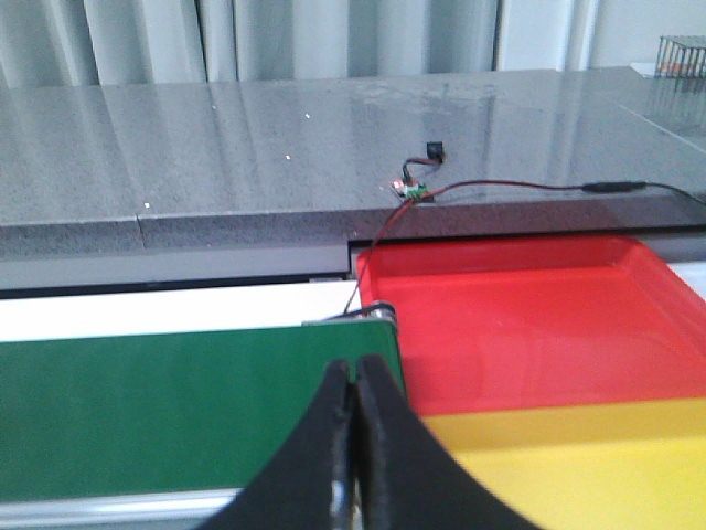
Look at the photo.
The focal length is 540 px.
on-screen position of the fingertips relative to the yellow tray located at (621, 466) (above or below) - Above.
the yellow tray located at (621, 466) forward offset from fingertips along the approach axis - 22.8 cm.
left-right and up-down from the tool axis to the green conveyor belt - Left: 11.8 cm / down: 16.1 cm.
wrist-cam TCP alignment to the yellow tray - Right: 19.6 cm / down: 21.9 cm.
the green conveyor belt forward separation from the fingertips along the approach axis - 21.2 cm.
